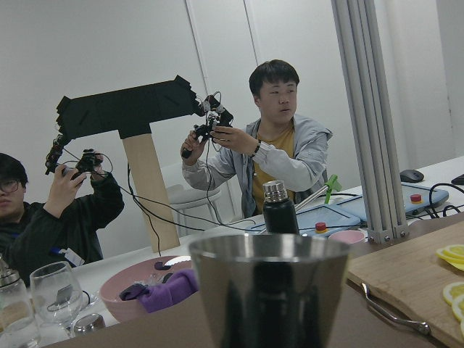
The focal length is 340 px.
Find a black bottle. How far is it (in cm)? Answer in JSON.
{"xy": [279, 213], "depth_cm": 71.2}
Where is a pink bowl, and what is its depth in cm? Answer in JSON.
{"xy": [125, 311], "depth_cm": 62.1}
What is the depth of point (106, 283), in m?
0.722
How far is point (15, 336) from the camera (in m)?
0.674
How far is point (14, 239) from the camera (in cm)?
111.8
